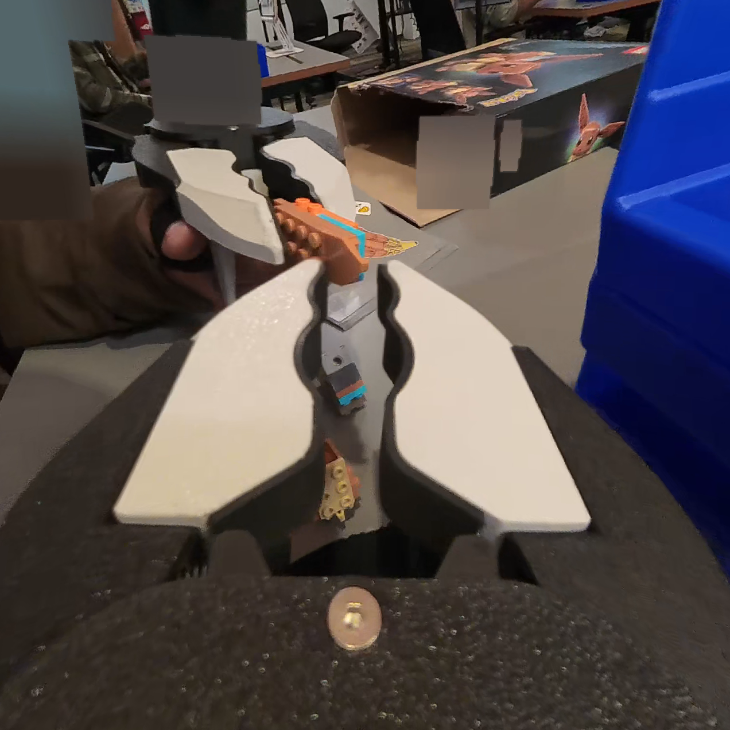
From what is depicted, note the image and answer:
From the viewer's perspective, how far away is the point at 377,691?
0.050 m

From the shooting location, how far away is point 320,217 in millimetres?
151

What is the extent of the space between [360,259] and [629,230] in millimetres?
74

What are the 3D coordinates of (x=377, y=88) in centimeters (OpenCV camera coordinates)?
(1.4, -31.6, 47.9)

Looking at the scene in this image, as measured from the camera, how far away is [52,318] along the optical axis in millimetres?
321

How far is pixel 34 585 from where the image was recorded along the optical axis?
2.34 inches

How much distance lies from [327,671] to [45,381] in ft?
1.105

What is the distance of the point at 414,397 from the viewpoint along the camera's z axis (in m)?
0.085

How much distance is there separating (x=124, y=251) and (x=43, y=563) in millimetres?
275

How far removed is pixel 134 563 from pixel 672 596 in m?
0.066

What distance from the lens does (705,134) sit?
0.389 ft

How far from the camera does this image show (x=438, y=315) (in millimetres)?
104

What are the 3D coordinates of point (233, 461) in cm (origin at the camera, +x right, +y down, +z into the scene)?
(-2.0, 1.3, 7.3)

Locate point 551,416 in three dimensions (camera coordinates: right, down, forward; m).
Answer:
(0.032, 0.008, 0.083)

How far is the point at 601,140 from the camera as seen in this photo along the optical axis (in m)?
0.446

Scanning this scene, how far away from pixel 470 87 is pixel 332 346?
13.04 inches

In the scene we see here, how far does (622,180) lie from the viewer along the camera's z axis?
0.120 m
